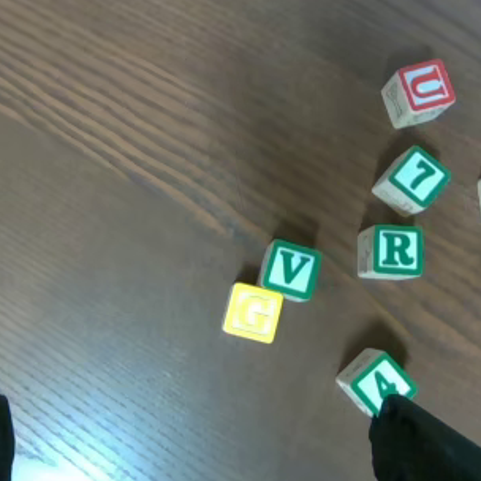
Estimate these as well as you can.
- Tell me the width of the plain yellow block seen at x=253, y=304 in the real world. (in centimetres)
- 3.0 centimetres
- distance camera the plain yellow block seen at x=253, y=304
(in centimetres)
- 30.4 centimetres
